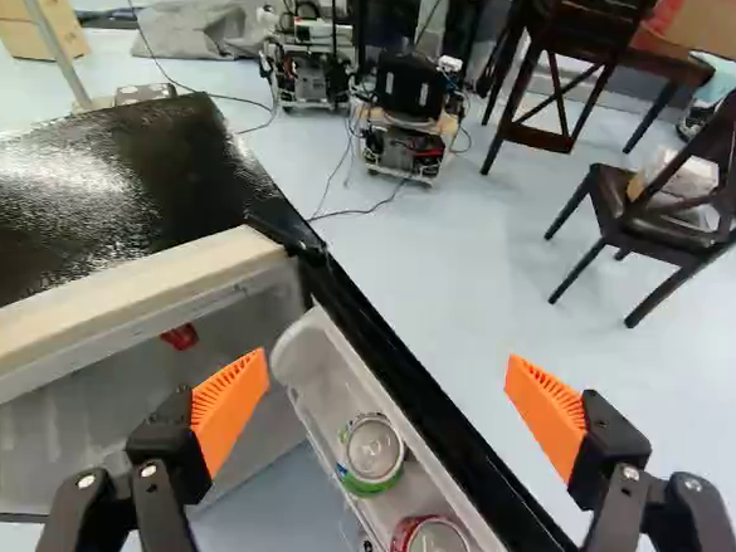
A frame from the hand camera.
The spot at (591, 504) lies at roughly 97 millimetres from the camera.
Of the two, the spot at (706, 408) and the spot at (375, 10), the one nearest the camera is the spot at (706, 408).
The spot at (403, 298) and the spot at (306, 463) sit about 688 millimetres from each other.
